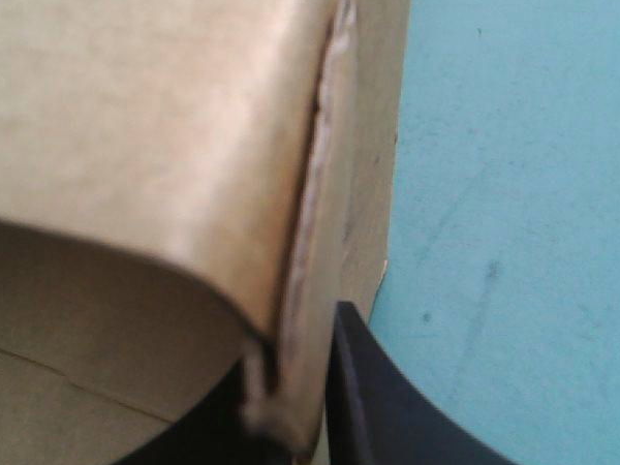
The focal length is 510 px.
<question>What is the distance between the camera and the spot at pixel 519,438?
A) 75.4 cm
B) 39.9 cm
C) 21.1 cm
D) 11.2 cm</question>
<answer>C) 21.1 cm</answer>
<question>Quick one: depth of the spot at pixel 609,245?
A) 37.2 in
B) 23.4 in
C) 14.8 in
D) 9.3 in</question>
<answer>D) 9.3 in</answer>
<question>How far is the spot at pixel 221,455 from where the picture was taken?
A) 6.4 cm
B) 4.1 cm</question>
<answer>A) 6.4 cm</answer>
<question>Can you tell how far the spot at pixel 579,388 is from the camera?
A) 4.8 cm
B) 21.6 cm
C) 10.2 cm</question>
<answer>B) 21.6 cm</answer>
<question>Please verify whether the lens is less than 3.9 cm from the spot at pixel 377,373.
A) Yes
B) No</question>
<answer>B) No</answer>
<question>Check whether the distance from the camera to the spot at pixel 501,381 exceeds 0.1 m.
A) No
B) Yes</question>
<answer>B) Yes</answer>
